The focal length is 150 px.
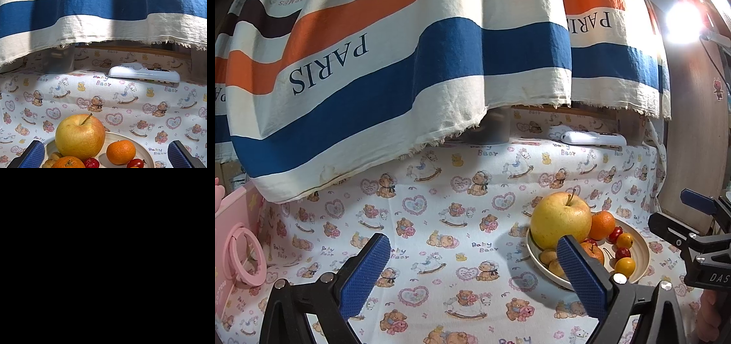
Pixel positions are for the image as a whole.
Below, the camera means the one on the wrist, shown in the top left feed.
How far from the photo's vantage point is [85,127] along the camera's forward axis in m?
0.224

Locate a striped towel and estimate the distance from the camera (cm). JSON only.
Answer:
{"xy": [83, 8], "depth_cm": 21.4}

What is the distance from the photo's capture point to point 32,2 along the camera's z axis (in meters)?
0.234

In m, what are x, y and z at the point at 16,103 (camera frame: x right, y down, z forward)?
(-0.216, 0.044, 0.316)

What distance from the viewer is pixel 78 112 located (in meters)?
0.300

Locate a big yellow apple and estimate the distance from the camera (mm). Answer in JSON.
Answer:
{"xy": [80, 136], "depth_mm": 211}

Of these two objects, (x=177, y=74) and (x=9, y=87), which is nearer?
(x=177, y=74)

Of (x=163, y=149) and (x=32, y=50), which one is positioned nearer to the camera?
(x=32, y=50)

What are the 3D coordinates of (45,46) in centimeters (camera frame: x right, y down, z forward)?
(-11.3, -7.4, 26.6)

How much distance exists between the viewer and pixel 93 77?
290 millimetres

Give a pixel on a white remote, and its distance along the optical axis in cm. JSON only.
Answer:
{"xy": [144, 75], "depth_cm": 26.8}

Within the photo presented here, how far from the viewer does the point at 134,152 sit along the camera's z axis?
0.220m

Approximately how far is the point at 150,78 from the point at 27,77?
26.1cm

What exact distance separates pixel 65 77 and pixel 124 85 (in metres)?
0.121

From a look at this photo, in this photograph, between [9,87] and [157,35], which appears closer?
[157,35]

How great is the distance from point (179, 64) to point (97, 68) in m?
0.226

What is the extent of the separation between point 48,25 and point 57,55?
3.00 inches

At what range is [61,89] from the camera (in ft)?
0.950

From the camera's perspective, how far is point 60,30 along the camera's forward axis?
22.0 cm

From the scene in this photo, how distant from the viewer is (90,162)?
0.675 ft
